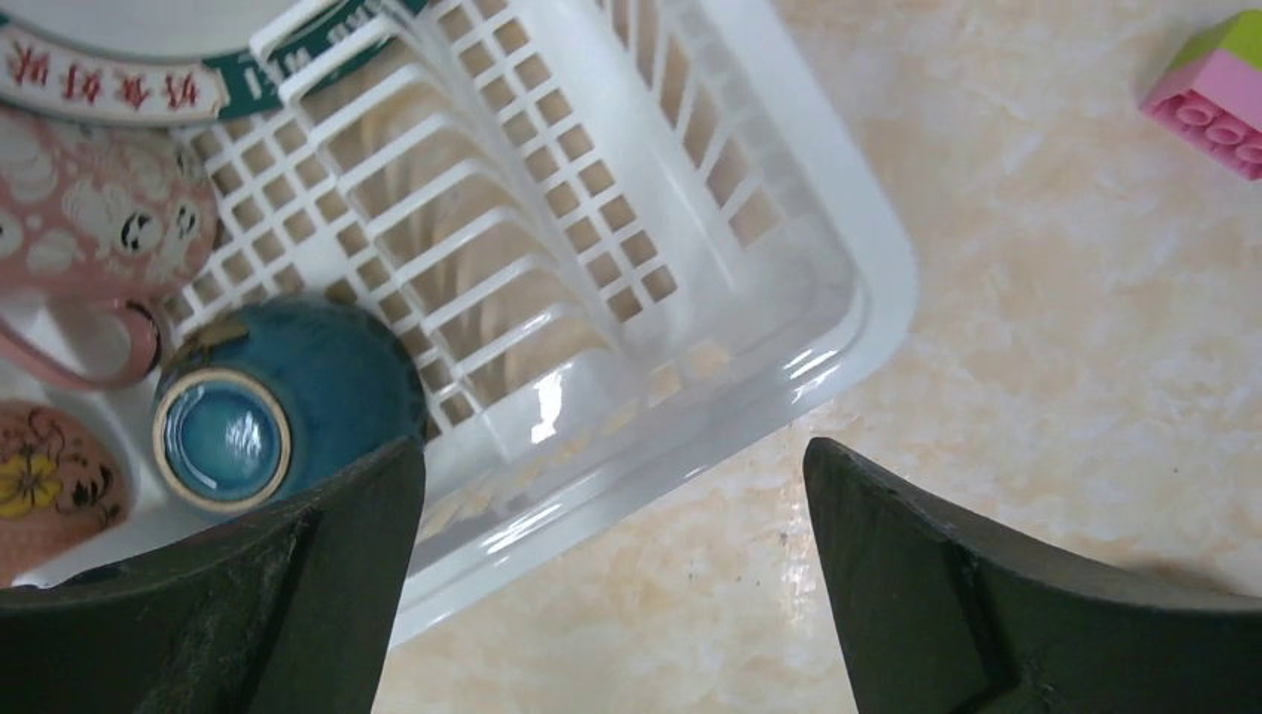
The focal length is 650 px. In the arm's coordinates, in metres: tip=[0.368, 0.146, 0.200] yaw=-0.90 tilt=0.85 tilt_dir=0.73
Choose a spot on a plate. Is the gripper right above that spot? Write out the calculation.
Plate: at (142, 63)
Where the gripper would land: (643, 395)
Offset right in the picture ≈ -0.200 m
Offset up in the picture ≈ 0.139 m
Picture right, in the arm's axes = (cos(yaw), sin(yaw)) = (cos(-0.90), sin(-0.90)) = (0.622, -0.783)
Picture up, in the arm's axes = (-sin(yaw), cos(yaw)) = (0.783, 0.622)
Move = offset right · picture right + offset up · picture up = -0.200 · (0.622, -0.783) + 0.139 · (0.783, 0.622) = (-0.016, 0.243) m
New position = tip + move = (0.368, 0.146) + (-0.016, 0.243) = (0.352, 0.389) m
Length of the move = √((-0.016)² + 0.243²) = 0.244 m
Lined up (within 0.02 m)? 0.244 ≥ 0.02, so no
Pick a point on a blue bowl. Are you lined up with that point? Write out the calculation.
Blue bowl: at (290, 393)
Where the gripper would land: (643, 395)
Offset right in the picture ≈ -0.144 m
Offset up in the picture ≈ 0.005 m
Picture right, in the arm's axes = (cos(yaw), sin(yaw)) = (cos(-0.90), sin(-0.90)) = (0.622, -0.783)
Picture up, in the arm's axes = (-sin(yaw), cos(yaw)) = (0.783, 0.622)
Move = offset right · picture right + offset up · picture up = -0.144 · (0.622, -0.783) + 0.005 · (0.783, 0.622) = (-0.086, 0.116) m
New position = tip + move = (0.368, 0.146) + (-0.086, 0.116) = (0.282, 0.262) m
Length of the move = √((-0.086)² + 0.116²) = 0.144 m
Lined up (within 0.02 m)? 0.144 ≥ 0.02, so no
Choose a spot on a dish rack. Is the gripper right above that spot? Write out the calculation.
Dish rack: at (576, 186)
Where the gripper would land: (643, 395)
Offset right in the picture ≈ -0.032 m
Offset up in the picture ≈ 0.102 m
Picture right, in the arm's axes = (cos(yaw), sin(yaw)) = (cos(-0.90), sin(-0.90)) = (0.622, -0.783)
Picture up, in the arm's axes = (-sin(yaw), cos(yaw)) = (0.783, 0.622)
Move = offset right · picture right + offset up · picture up = -0.032 · (0.622, -0.783) + 0.102 · (0.783, 0.622) = (0.060, 0.088) m
New position = tip + move = (0.368, 0.146) + (0.060, 0.088) = (0.428, 0.234) m
Length of the move = √(0.060² + 0.088²) = 0.107 m
Lined up (within 0.02 m)? 0.107 ≥ 0.02, so no
